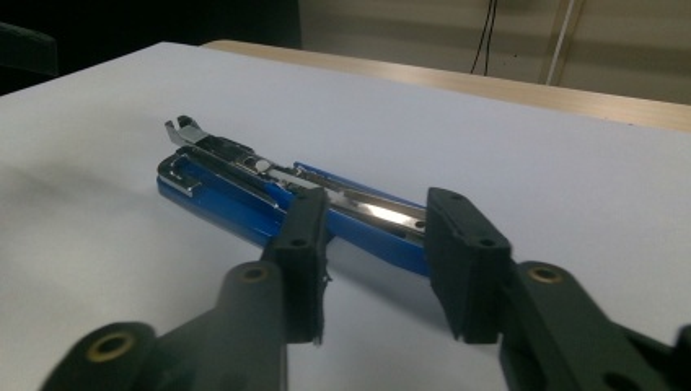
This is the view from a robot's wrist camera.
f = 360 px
Question: The stapler located at (245,175) is how far from the camera in mm?
Answer: 195 millimeters

Question: Distance from camera to pixel (507,204): does it exceed 260 millimeters? (yes/no)
Answer: No

Question: From the camera's point of view, which is nearer: pixel (292,137) or pixel (569,258)?
Answer: Pixel (569,258)

Question: which of pixel (219,163) and pixel (615,38) does the camera see from farther away
Answer: Pixel (615,38)

Question: Quick one: depth of pixel (396,28) in mm?
Answer: 1391 millimeters

Question: Find the real distance, not the image one, between the stapler located at (245,175) and pixel (507,204). In mm, please.
Answer: 148 millimeters

Question: What's the distance to pixel (608,248) from the camera position in mm?
Answer: 170 millimeters

